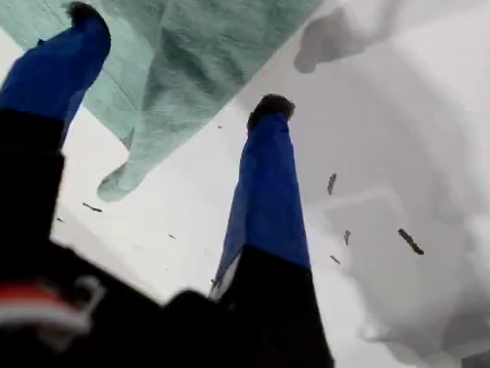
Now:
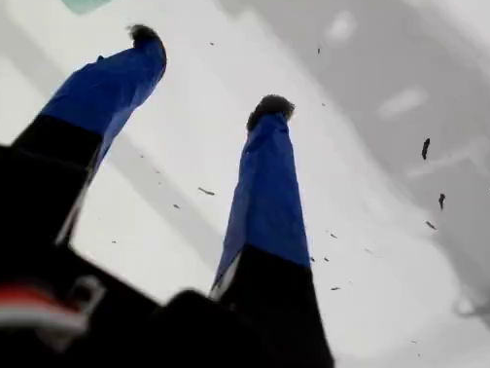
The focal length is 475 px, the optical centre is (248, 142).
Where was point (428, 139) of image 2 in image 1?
[334, 174]
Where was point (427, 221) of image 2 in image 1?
[331, 255]
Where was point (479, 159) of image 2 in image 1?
[390, 200]
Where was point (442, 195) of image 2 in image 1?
[348, 231]
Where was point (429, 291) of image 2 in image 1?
[334, 317]
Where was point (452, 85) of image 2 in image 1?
[363, 121]
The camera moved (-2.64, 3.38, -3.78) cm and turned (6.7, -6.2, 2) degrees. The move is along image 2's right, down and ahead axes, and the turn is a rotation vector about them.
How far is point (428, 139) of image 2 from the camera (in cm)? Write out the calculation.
Match in image 1: (334, 174)
Lens distortion: small
Corrected for the turn = (334, 174) rotated by (-6.7, 6.2, -2) degrees = (392, 228)
Disparity in y = 228 − 139 = 89 px
Pixels from centre = 228 − 142 = 86 px
Depth = (focal length × move down − pixels from centre × move ahead) / disparity = (475 × 3.38 − 86 × (-3.78)) / 89 = (1605.5 − (-325.08)) / 89 = 1930.58 / 89 = 21.7 cm
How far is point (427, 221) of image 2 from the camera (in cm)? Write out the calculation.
Match in image 1: (331, 255)
Lens distortion: small
Corrected for the turn = (331, 255) rotated by (-6.7, 6.2, -2) degrees = (395, 315)
Disparity in y = 315 − 221 = 94 px
Pixels from centre = 315 − 142 = 173 px
Depth = (focal length × move down − pixels from centre × move ahead) / disparity = (475 × 3.38 − 173 × (-3.78)) / 94 = (1605.5 − (-653.94)) / 94 = 2259.44 / 94 = 24.0 cm
